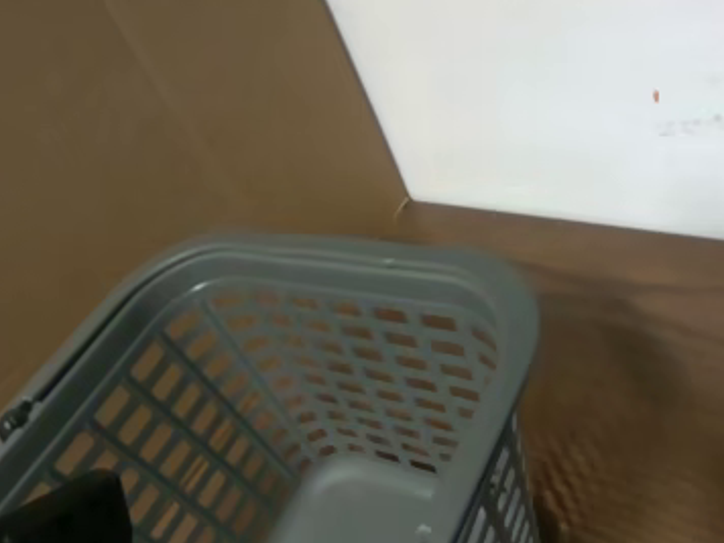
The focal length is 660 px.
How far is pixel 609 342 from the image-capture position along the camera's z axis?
0.621 meters

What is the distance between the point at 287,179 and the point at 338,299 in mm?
337

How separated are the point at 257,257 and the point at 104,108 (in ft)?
0.743

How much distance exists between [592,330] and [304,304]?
0.318 m

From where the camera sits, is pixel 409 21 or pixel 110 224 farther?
pixel 409 21

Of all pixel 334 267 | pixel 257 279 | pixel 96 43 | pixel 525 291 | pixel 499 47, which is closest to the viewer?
pixel 525 291

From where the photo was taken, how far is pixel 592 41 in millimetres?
587

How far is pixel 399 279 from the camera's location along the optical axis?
1.267 ft

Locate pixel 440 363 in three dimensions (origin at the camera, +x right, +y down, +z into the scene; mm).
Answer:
(51, 58, 420)

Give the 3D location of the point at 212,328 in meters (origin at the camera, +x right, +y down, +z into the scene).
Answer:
(-0.109, 0.042, 0.502)

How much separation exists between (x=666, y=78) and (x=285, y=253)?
0.384 m

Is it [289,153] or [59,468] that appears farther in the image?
[289,153]

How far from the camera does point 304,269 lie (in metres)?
0.432

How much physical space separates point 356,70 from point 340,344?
1.387 feet

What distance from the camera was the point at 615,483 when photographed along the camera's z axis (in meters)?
0.522

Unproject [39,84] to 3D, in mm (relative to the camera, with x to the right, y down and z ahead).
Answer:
(-244, -143, 534)

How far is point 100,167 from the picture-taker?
58.1 centimetres

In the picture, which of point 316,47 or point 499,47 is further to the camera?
point 316,47

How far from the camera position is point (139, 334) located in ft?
1.533

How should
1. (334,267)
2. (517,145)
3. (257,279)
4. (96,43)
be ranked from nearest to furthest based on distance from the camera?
(334,267), (257,279), (96,43), (517,145)

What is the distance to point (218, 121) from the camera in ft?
2.169

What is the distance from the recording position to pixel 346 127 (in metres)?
0.801

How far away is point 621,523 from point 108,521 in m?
0.496
